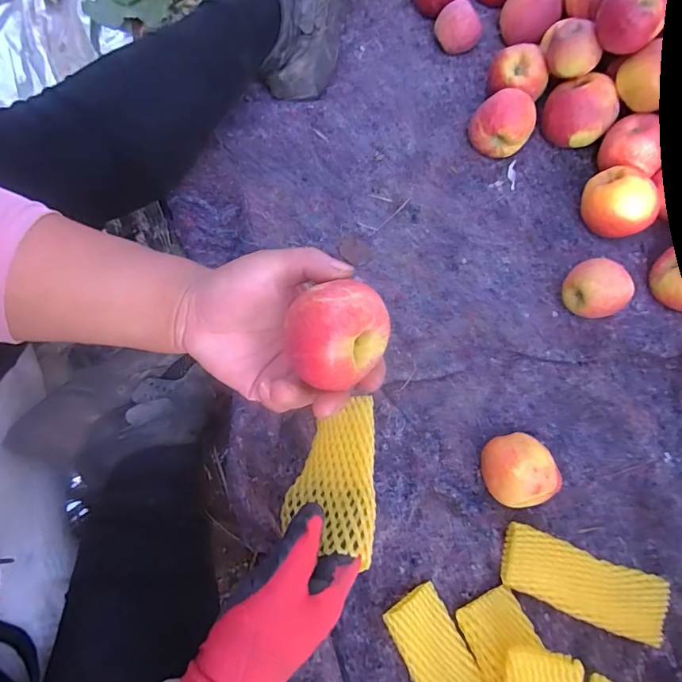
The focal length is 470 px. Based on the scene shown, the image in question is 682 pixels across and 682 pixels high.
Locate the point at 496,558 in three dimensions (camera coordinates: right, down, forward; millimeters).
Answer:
(154, 215, 467)

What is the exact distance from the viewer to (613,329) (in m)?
0.55

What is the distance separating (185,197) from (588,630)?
680 millimetres

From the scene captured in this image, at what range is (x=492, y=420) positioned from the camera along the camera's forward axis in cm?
53.6

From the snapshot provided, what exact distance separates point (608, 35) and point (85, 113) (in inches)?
23.47

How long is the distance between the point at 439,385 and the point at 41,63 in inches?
32.00

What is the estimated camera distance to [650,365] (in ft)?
1.77

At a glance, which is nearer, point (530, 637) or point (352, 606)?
point (530, 637)

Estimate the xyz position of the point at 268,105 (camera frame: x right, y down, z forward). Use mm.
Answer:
(-106, -343, 692)

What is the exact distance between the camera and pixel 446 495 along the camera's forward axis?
50.0 cm

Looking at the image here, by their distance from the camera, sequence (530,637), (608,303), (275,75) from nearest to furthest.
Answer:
(530,637) < (608,303) < (275,75)

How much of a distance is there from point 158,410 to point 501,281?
42.4cm

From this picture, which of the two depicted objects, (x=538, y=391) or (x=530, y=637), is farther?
(x=538, y=391)

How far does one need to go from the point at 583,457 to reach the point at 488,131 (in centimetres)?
41.6

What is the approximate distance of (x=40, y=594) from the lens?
425 millimetres

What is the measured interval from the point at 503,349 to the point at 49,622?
528mm

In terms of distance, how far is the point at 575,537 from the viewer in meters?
0.49

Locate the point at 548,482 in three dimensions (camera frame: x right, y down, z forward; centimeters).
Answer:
(19.8, 13.5, 45.1)

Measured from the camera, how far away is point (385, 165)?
669mm

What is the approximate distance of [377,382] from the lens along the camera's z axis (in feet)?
1.06

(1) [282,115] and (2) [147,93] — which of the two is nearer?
(2) [147,93]

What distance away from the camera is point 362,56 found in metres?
0.73

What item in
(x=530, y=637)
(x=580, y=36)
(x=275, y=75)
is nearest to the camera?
(x=530, y=637)
